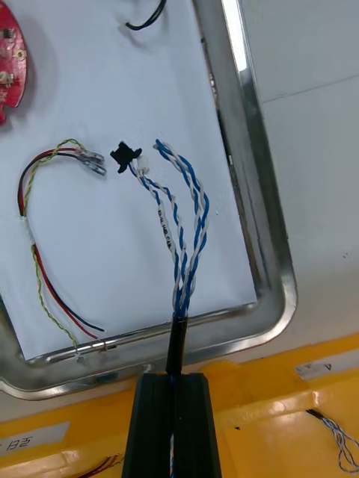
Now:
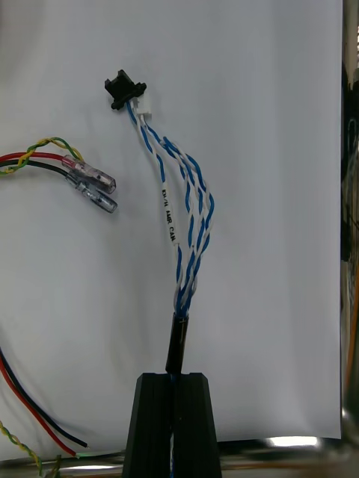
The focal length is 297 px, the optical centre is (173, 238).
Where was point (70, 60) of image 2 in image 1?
[74, 99]
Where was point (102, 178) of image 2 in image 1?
[97, 156]
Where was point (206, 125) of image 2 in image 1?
[148, 124]
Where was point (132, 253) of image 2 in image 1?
[117, 199]
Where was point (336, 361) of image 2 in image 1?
[245, 252]
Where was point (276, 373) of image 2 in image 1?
[211, 264]
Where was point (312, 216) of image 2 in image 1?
[212, 166]
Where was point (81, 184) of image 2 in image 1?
[85, 162]
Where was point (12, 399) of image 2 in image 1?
[54, 305]
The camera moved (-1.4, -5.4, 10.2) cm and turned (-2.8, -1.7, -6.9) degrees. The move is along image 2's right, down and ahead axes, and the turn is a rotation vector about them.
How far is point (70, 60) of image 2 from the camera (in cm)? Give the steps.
Match in image 1: (74, 99)
Lens distortion: too large to triangulate
Estimated depth: about 11.1 cm
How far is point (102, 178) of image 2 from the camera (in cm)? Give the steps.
Match in image 1: (97, 156)
Lens distortion: small
With the camera's turn undone = (97, 156) rotated by (2.8, 1.7, 6.9) degrees = (117, 133)
Shift in y = 133 - 178 = -45 px
Pixels from centre = 133 - 238 = -105 px
Depth = (focal length * move down - pixels from centre * move ahead) / shift = (297 * (-5.4) - (-105) * 10.2) / (-45) = (-1603.8 - (-1071)) / (-45) = -532.8 / (-45) = 11.8 cm
